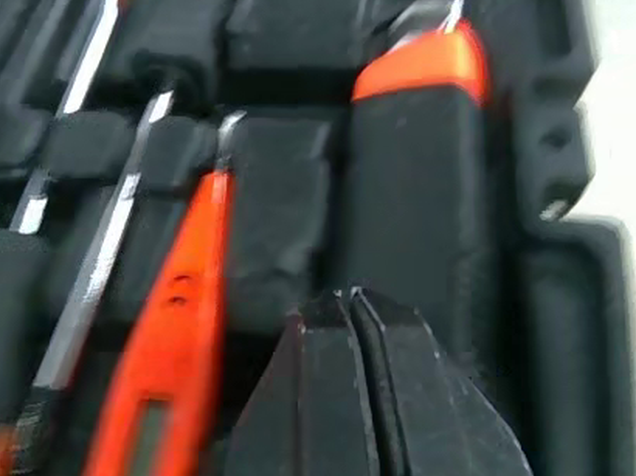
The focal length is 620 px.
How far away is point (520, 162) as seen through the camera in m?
0.119

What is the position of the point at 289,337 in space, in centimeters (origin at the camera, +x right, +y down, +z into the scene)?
(-0.4, 1.3, 7.9)

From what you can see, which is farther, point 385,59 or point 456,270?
point 385,59

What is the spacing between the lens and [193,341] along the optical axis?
0.106 meters

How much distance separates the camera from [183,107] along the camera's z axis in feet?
0.482

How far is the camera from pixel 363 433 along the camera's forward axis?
0.061 metres

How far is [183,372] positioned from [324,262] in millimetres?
33

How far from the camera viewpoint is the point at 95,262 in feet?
0.389

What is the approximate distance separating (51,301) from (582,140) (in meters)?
0.106

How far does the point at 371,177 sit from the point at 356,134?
13 millimetres

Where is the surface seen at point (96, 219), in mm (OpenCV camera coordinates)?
(-45, -4, 124)

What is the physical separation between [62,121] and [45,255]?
0.035 m

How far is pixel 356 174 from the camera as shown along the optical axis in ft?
0.403

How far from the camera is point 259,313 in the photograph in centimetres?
10.9

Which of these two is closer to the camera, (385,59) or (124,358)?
(124,358)

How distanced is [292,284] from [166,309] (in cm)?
2.3

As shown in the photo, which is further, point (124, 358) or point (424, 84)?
point (424, 84)

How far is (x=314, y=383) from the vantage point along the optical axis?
0.218 ft

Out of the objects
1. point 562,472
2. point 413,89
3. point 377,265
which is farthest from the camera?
point 413,89

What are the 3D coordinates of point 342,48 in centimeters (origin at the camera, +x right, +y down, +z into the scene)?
(0.5, -4.5, 14.9)

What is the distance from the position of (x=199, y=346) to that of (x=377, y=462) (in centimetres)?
5.3

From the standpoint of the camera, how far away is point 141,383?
0.334 feet

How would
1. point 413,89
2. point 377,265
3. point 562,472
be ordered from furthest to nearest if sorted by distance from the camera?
point 413,89 > point 377,265 > point 562,472
